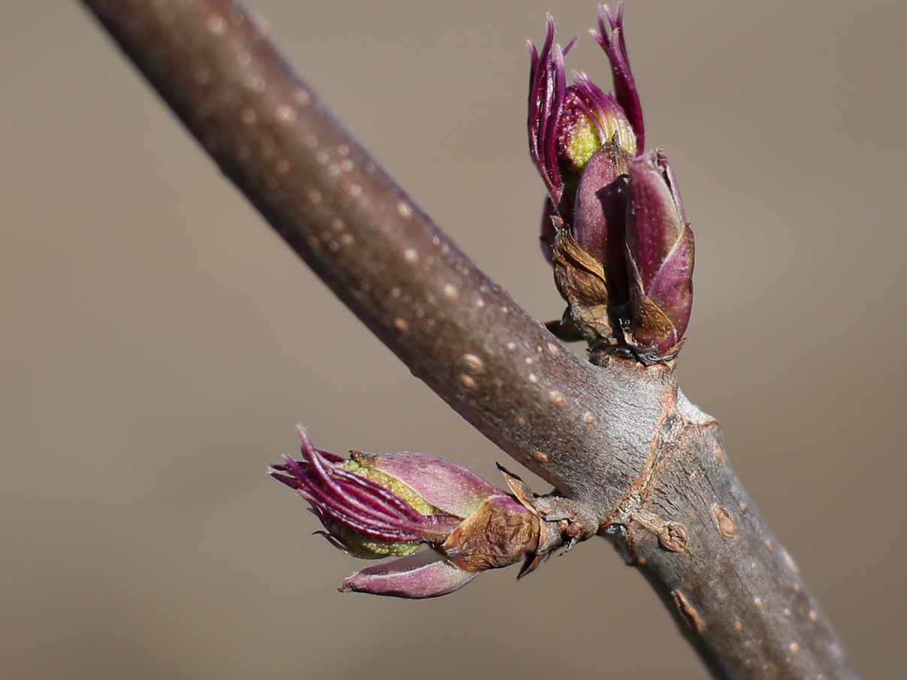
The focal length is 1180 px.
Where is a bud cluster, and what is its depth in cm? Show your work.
Location: (609, 204)
Edge pixels: (549, 18), (644, 362)
Size in the image = sqrt((644 - 549)^2 + (362 - 18)^2) = 357 px
Physical size: about 2.0 cm
Distance = focal length * physical size / size in the image = 1180 * 2.0 / 357 = 6.6 cm
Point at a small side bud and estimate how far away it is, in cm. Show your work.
Location: (412, 518)
Edge pixels: (270, 472), (533, 554)
Size in the image = sqrt((533 - 270)^2 + (554 - 472)^2) = 275 px
Physical size: about 1.4 cm
Distance = focal length * physical size / size in the image = 1180 * 1.4 / 275 = 6.0 cm
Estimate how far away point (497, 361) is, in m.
0.056
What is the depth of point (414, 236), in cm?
5.3
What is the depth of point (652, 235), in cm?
6.1
